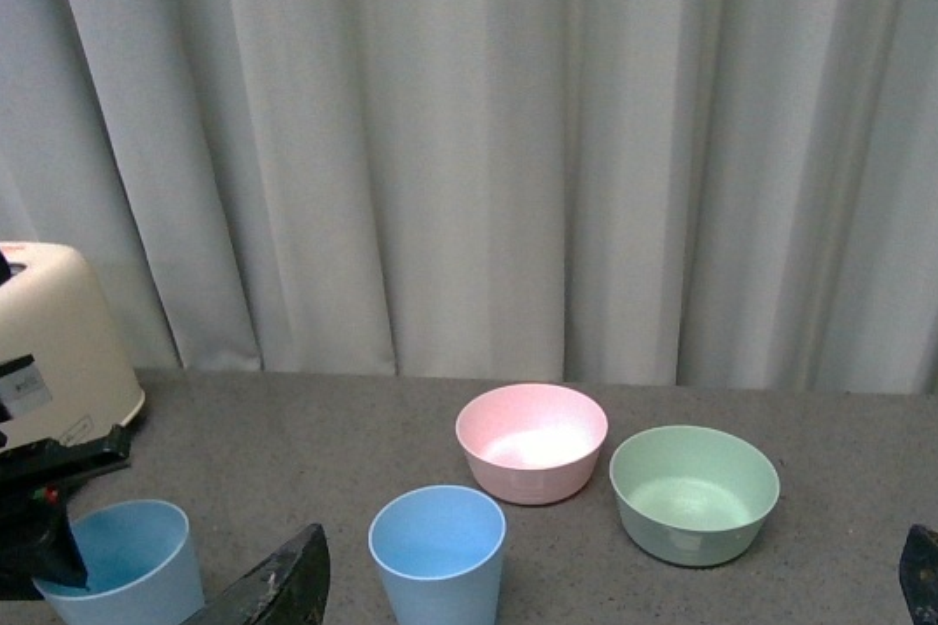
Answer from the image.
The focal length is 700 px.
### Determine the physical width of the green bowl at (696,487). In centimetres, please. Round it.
12 cm

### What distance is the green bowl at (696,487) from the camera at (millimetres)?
547 mm

